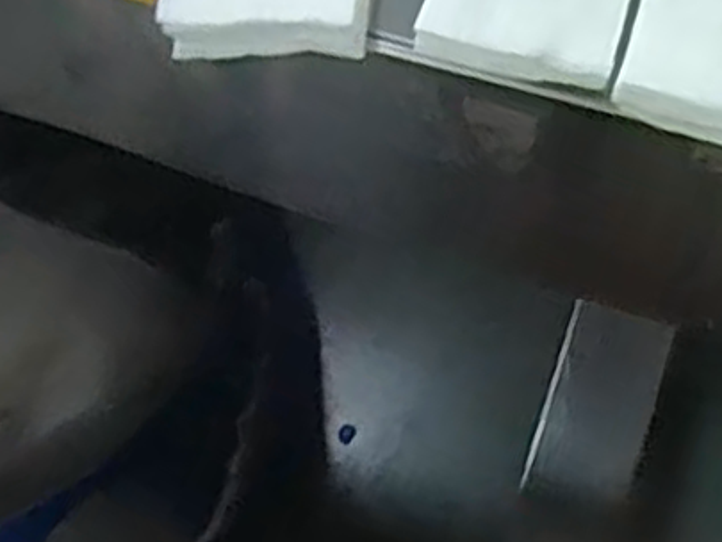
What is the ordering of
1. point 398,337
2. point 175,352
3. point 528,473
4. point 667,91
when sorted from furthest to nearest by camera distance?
1. point 398,337
2. point 528,473
3. point 175,352
4. point 667,91

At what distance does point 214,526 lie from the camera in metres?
1.124

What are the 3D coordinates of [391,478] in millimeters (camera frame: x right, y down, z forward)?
(35, 237, 1327)

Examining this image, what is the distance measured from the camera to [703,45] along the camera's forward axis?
40.5 centimetres

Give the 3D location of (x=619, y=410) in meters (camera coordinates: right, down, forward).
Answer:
(0.258, 0.140, 1.159)

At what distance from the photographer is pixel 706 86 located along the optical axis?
0.397 meters

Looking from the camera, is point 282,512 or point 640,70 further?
point 282,512

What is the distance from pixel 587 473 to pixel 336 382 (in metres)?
0.332

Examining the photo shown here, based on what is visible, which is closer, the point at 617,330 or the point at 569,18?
the point at 569,18

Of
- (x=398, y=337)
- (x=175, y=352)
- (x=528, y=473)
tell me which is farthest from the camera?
(x=398, y=337)

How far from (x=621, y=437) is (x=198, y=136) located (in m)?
0.528

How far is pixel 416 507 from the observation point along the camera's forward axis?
1.323 meters

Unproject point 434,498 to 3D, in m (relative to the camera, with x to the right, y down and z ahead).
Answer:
(0.083, 0.258, 1.319)

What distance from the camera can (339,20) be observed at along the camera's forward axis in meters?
0.404

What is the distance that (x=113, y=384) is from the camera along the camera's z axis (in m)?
0.925

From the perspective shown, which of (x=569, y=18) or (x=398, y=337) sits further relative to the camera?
(x=398, y=337)

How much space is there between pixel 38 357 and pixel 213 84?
271 mm

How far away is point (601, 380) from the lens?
1.154m

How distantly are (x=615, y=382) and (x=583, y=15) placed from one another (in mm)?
793

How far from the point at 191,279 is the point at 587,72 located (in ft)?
1.969

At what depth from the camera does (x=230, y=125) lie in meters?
0.978

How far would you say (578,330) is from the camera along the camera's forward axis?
116.5 cm

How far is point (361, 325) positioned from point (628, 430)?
33.4cm
